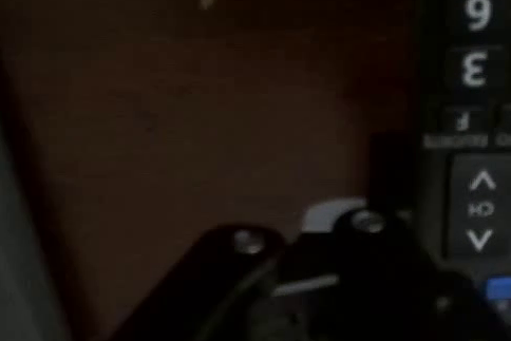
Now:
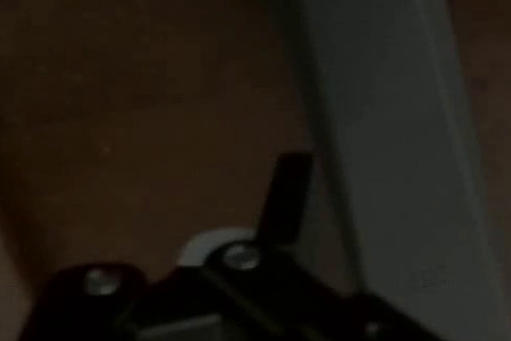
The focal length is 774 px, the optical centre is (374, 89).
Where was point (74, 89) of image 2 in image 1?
out of view
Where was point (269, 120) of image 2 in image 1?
out of view
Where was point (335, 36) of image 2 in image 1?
out of view
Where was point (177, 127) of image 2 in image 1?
out of view
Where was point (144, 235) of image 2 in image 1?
out of view
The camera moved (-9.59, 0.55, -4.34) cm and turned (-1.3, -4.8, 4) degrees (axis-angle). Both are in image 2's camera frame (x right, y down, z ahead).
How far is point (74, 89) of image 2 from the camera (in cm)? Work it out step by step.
Match in image 1: out of view, so can't triangulate
Depth ≈ 22.1 cm
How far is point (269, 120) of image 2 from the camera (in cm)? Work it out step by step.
Match in image 1: out of view, so can't triangulate
Depth ≈ 23.1 cm
